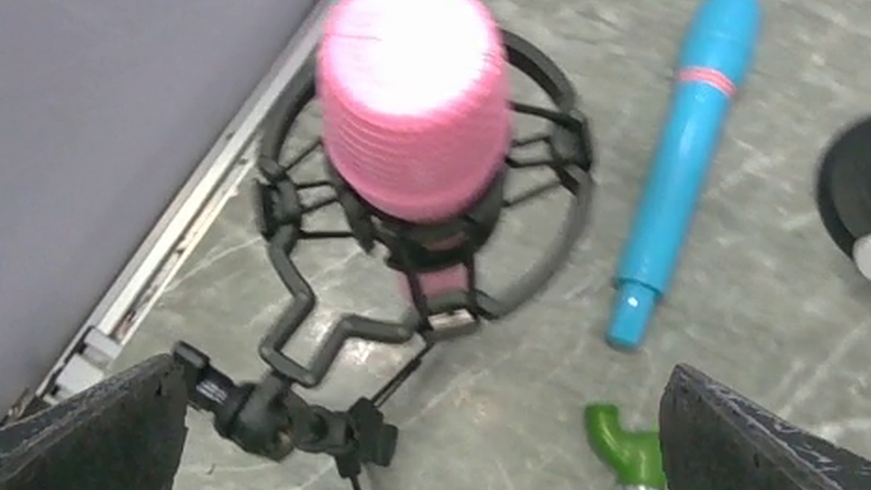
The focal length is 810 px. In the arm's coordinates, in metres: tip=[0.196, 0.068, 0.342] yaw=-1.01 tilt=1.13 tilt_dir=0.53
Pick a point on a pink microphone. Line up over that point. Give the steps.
Pink microphone: at (410, 64)
Going straight down, the gripper lands at: (415, 446)
Gap right in the image ≈ -0.004 m
Gap up in the image ≈ 0.061 m
Image right, in the arm's axes = (cos(yaw), sin(yaw)) = (cos(-1.01), sin(-1.01)) = (0.532, -0.847)
Image up, in the arm's axes = (-sin(yaw), cos(yaw)) = (0.847, 0.532)
Move = gap right × image right + gap up × image up = -0.004 × (0.532, -0.847) + 0.061 × (0.847, 0.532) = (0.050, 0.036) m
Target = tip + move = (0.196, 0.068) + (0.050, 0.036) = (0.246, 0.104) m
Length of the move = √(0.050² + 0.036²) = 0.062 m
Lined up already (within 0.02 m)? 0.062 ≥ 0.02, so no
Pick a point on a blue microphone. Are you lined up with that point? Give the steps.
Blue microphone: at (724, 27)
Going straight down, the gripper lands at: (415, 446)
Gap right in the image ≈ 0.186 m
Gap up in the image ≈ 0.255 m
Image right, in the arm's axes = (cos(yaw), sin(yaw)) = (cos(-1.01), sin(-1.01)) = (0.532, -0.847)
Image up, in the arm's axes = (-sin(yaw), cos(yaw)) = (0.847, 0.532)
Move = gap right × image right + gap up × image up = 0.186 × (0.532, -0.847) + 0.255 × (0.847, 0.532) = (0.315, -0.022) m
Target = tip + move = (0.196, 0.068) + (0.315, -0.022) = (0.511, 0.046) m
Length of the move = √(0.315² + (-0.022)²) = 0.316 m
Lined up (within 0.02 m)? 0.316 ≥ 0.02, so no
